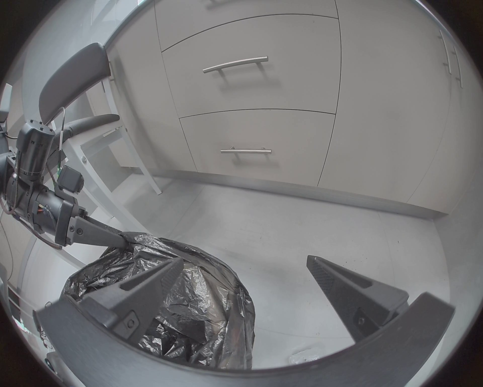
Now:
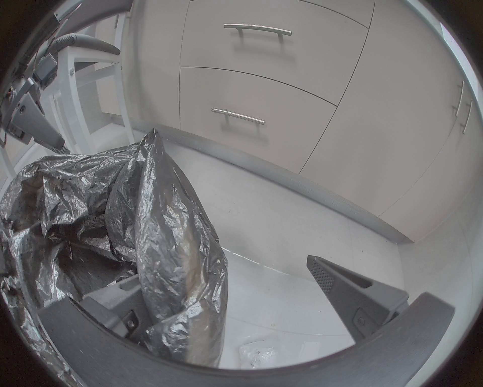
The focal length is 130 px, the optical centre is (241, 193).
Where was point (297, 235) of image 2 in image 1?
[329, 245]
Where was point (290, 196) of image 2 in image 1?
[315, 207]
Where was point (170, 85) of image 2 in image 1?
[176, 136]
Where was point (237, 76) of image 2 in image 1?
[233, 114]
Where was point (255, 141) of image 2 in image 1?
[268, 167]
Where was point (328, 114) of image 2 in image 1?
[329, 124]
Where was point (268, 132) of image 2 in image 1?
[277, 157]
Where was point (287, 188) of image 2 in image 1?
[310, 199]
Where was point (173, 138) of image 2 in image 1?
[193, 178]
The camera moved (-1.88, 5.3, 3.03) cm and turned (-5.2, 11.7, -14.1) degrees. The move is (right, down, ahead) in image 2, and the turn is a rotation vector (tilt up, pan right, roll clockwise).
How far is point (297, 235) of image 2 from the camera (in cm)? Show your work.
In image 1: (329, 245)
Lens distortion: too large to triangulate
Estimated depth ≈ 38.3 cm
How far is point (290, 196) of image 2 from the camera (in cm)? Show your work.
In image 1: (315, 207)
Lens distortion: too large to triangulate
Estimated depth ≈ 49.1 cm
